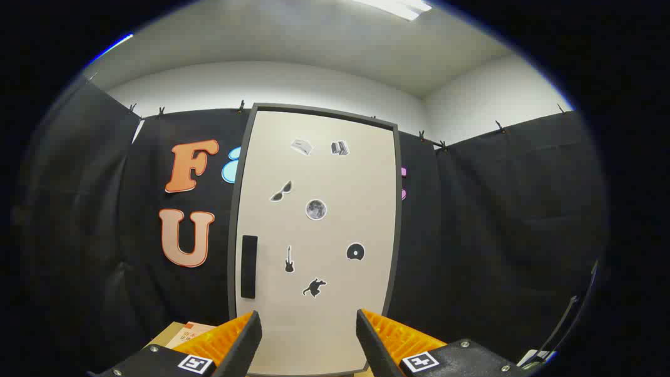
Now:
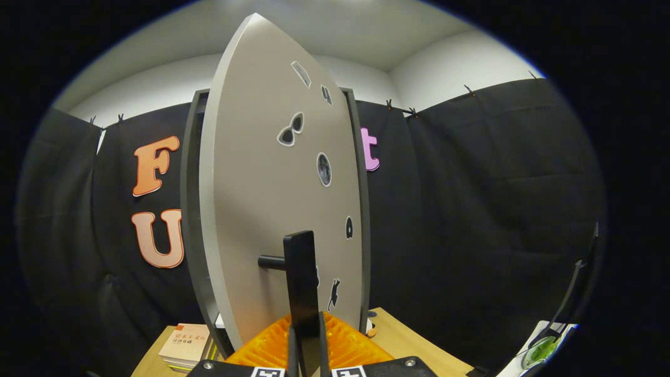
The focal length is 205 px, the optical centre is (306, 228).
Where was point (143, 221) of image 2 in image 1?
[171, 217]
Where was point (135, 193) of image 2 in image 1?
[167, 189]
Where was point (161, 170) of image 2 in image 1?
[197, 171]
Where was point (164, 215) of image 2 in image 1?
[193, 216]
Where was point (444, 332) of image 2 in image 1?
hidden
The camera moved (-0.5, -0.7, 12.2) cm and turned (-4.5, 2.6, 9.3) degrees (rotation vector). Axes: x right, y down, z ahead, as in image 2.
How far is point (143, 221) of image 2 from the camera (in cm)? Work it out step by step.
Same point in image 1: (171, 217)
Lens distortion: too large to triangulate
Estimated depth ≈ 65.9 cm
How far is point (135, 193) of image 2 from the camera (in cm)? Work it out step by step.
Same point in image 1: (167, 189)
Lens distortion: too large to triangulate
Estimated depth ≈ 63.9 cm
